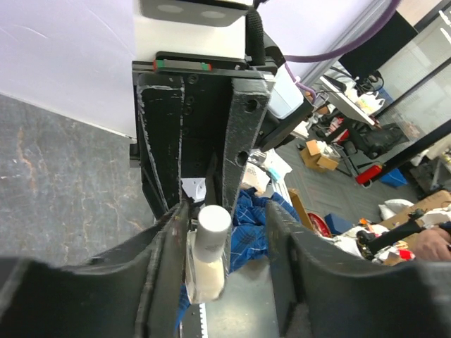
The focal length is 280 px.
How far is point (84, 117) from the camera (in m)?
0.77
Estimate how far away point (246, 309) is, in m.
0.71
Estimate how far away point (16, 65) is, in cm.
66.3
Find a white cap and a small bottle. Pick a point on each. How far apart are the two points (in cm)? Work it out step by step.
White cap: pixel (215, 220), depth ≈ 13.2 cm
Small bottle: pixel (206, 242), depth ≈ 13.4 cm
Gap in the image plane ≈ 1.2 cm
Depth gap = 13.4 − 13.2 = 0.2 cm
Distance = √(gap in the image plane² + depth gap²) = √(1.2² + 0.2²) = 1.2 cm
